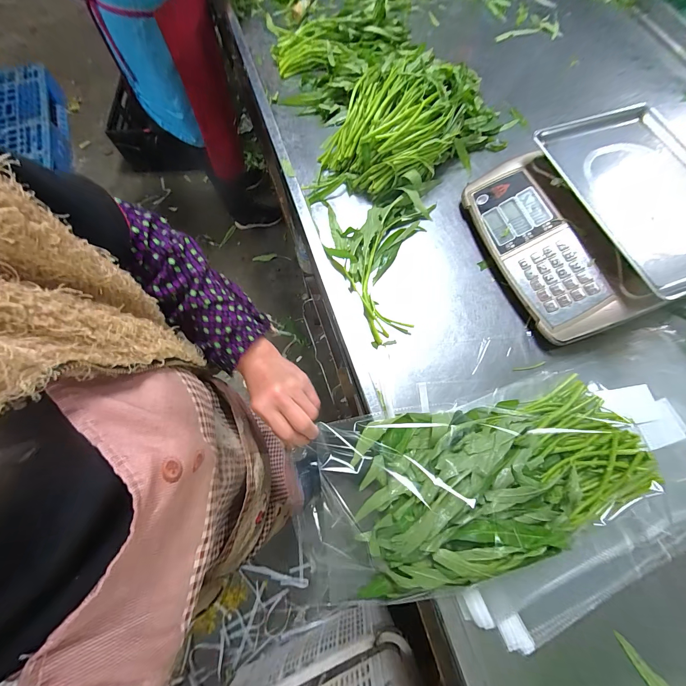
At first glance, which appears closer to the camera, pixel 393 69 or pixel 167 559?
pixel 167 559

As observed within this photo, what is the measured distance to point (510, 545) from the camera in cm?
34.6

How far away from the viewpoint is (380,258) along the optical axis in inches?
21.75

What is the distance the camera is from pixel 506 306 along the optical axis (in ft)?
1.754

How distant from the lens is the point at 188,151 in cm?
141.6

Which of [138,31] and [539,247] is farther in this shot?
[138,31]

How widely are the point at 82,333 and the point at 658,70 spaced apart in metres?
1.305

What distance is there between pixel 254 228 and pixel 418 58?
1.021m

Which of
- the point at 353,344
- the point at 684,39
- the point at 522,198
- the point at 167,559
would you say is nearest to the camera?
the point at 167,559

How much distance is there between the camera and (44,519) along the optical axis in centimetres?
15.8

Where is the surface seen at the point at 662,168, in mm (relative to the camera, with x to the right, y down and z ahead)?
(530, -289, 495)

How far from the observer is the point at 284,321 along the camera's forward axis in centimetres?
129.5

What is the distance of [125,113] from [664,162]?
2024 mm

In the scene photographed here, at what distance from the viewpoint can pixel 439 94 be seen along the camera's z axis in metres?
0.553

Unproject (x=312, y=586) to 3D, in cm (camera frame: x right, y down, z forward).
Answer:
(-10.4, 82.3, 101.0)

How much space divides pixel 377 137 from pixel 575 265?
1.302ft

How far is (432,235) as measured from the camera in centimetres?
57.9

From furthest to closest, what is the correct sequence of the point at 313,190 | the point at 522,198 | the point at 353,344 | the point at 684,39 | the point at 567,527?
the point at 684,39 > the point at 353,344 > the point at 313,190 > the point at 522,198 > the point at 567,527

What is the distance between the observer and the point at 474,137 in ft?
2.095

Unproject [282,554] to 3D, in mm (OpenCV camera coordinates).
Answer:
(-210, 738, 1043)

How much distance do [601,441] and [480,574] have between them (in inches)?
9.83

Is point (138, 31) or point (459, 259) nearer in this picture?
point (459, 259)

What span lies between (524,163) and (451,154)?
0.147m
